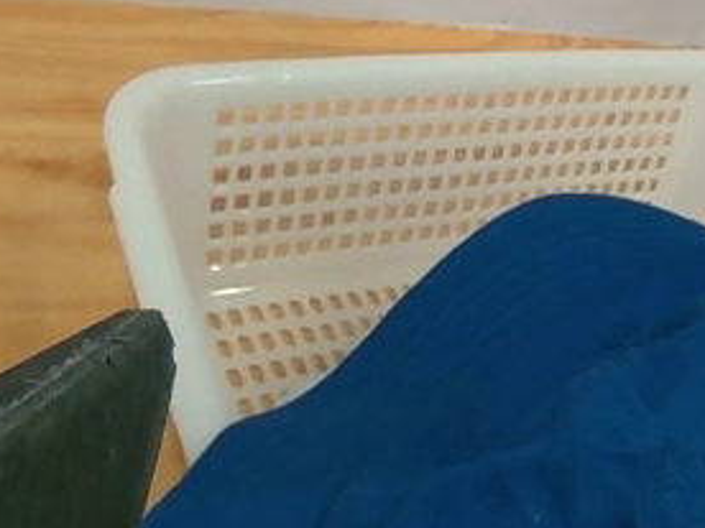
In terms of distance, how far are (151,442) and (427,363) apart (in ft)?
0.72

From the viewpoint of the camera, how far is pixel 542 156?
53.8 cm

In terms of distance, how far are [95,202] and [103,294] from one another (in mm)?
57

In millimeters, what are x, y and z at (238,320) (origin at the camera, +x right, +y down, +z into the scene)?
(-49, 25, 502)

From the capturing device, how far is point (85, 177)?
1.778 feet

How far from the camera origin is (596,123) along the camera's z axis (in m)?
0.54

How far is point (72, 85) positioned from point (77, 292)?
5.39 inches

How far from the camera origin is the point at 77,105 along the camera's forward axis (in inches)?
22.57

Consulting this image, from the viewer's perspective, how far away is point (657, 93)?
0.54 meters

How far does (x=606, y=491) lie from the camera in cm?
22.5

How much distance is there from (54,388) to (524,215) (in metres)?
0.29

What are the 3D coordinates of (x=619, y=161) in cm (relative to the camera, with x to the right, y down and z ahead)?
(13.9, -5.3, 56.0)

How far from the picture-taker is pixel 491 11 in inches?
27.40

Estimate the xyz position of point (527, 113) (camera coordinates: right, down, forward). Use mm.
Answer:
(84, -72, 516)

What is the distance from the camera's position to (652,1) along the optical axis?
718 mm

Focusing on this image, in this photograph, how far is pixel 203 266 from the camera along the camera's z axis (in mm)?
496
